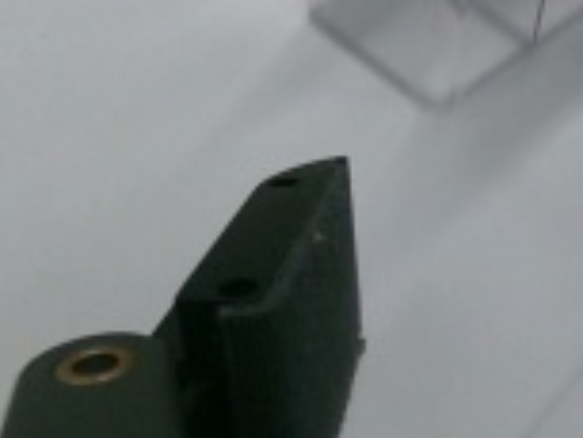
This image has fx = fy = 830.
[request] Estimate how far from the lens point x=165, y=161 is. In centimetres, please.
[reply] Approximately 23.6 centimetres.
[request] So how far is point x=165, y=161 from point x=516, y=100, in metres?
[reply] Roughly 0.099 metres.
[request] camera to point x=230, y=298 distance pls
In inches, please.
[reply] Looks like 3.4 inches.
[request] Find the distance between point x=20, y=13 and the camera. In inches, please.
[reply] Maybe 10.9 inches.
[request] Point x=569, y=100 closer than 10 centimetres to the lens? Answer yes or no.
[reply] No
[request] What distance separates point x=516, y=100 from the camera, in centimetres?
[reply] The camera is 23.9 centimetres from point x=516, y=100.
